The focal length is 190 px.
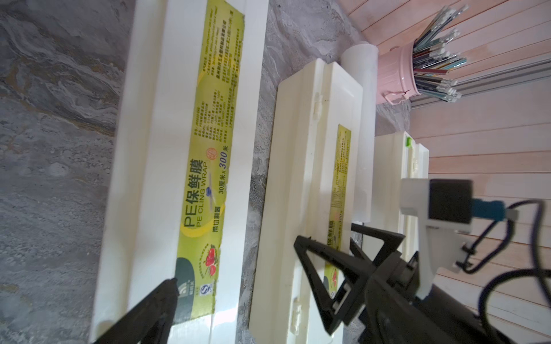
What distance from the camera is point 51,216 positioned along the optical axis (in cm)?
14.8

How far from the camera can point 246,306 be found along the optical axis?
26.0 centimetres

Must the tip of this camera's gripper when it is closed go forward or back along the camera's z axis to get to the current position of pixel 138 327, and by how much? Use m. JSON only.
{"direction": "back", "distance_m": 0.029}

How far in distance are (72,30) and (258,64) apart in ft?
0.49

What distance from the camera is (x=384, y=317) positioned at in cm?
8.1

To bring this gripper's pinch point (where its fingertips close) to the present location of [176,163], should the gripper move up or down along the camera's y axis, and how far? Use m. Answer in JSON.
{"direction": "up", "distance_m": 0.058}

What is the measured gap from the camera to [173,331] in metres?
0.12

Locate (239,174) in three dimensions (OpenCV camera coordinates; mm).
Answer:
(-24, -1, 151)

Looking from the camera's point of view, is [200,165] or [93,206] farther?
[93,206]

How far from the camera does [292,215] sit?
224 mm

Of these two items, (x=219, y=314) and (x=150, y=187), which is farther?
(x=219, y=314)

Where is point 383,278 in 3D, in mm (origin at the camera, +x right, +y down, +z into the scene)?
(102, 86, 173)

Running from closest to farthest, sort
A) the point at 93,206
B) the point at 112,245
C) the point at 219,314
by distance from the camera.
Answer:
the point at 112,245 < the point at 219,314 < the point at 93,206

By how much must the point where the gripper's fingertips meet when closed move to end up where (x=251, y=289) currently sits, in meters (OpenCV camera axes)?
(-0.026, 0.096, 0.169)

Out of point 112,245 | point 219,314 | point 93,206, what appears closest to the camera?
point 112,245

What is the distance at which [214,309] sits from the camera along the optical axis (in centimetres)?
13.8

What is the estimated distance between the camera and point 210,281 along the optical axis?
13.7 cm

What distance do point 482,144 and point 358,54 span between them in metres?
0.57

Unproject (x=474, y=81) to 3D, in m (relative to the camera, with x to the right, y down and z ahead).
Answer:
(0.648, -0.282, 0.612)

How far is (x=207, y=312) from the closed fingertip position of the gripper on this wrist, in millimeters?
71

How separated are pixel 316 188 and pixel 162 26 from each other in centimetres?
18.4

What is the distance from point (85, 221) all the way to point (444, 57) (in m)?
0.54

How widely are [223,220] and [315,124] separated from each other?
0.15 meters

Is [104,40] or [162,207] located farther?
[104,40]

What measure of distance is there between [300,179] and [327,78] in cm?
11.8

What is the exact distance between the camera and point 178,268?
12.3 cm

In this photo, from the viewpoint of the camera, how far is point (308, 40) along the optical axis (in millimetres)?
335
